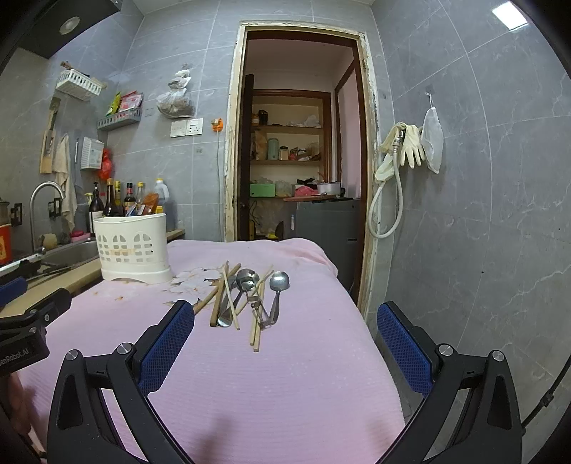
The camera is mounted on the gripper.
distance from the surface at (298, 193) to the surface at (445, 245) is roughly 1.5 metres
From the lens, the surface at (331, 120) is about 2.0 metres away.
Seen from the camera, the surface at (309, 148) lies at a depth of 2.2 metres.
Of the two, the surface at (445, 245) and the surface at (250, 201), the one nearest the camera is the surface at (445, 245).
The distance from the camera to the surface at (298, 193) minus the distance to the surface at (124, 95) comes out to 1.2 metres.
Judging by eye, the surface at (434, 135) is 0.6 metres from the camera.
